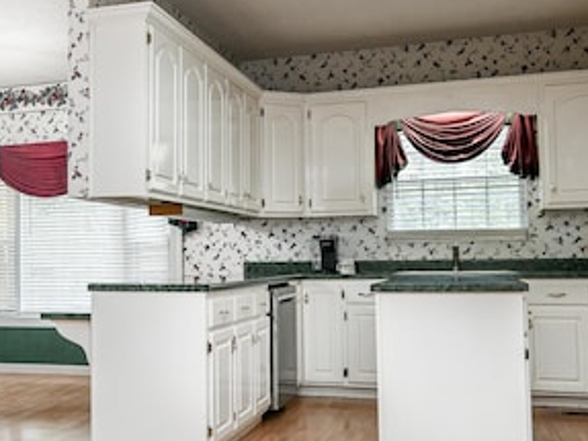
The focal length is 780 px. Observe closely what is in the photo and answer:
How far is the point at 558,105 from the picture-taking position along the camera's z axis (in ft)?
19.8

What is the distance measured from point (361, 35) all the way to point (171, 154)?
2.44 meters

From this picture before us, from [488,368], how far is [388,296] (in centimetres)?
52

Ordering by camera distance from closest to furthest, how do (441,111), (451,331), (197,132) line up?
(451,331) → (197,132) → (441,111)

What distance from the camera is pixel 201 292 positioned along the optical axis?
3785mm

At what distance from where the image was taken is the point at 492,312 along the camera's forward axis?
3.55 metres

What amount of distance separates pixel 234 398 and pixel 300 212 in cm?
235

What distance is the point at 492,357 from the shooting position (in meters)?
3.54

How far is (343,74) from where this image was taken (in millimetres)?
6684

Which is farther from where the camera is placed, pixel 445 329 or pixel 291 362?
pixel 291 362

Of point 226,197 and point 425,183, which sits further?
point 425,183

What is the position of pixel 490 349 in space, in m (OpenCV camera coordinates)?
(0.84, 0.57, 3.55)

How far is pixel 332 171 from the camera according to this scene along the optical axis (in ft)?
20.7

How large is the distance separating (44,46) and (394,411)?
13.3 feet

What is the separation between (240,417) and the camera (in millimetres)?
4326

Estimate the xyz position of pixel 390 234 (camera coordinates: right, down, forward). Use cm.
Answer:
(74, 12, 642)

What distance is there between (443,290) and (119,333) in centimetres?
159

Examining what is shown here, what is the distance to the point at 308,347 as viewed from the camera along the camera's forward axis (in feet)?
19.5

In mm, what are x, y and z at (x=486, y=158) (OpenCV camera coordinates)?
(1445, -460, 6359)

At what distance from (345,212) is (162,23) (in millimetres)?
2494

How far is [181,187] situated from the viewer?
4.51 meters

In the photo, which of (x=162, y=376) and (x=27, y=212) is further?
(x=27, y=212)

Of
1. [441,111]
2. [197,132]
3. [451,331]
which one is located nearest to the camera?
[451,331]
